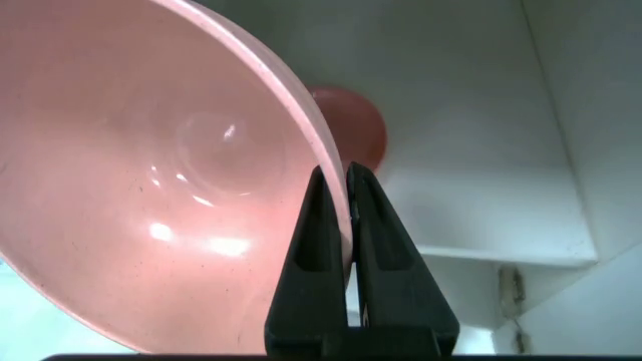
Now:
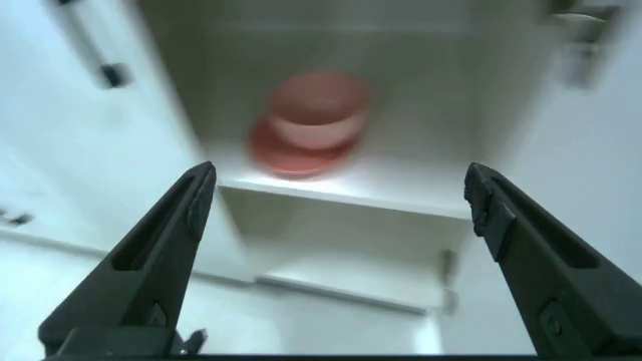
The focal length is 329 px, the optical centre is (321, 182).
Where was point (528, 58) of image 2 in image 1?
out of view
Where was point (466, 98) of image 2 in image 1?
[535, 61]
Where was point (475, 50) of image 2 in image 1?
out of view
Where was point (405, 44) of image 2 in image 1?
out of view
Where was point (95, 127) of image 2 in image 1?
out of view
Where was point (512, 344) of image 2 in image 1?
out of view
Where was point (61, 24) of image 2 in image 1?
out of view
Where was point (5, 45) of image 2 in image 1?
out of view
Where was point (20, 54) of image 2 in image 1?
out of view
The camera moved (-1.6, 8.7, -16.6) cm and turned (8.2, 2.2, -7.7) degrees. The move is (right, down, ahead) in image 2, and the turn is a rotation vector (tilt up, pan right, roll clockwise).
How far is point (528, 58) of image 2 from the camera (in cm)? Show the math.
In image 1: out of view, so can't triangulate
Depth by eye ≈ 32.0 cm
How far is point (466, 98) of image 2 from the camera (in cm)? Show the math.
In image 1: (535, 61)
Lens distortion: small
Corrected for the turn = (535, 61) rotated by (-8.2, -2.2, 7.7) degrees = (521, 141)
Shift in x = 521 - 466 = 55 px
Pixels from centre = 521 - 321 = 200 px
Depth = (focal length × move right - pixels from centre × move ahead) / shift = (329 × (-1.6) - 200 × (-16.6)) / 55 = (-526.4 - (-3320)) / 55 = 2793.6 / 55 = 50.8 cm
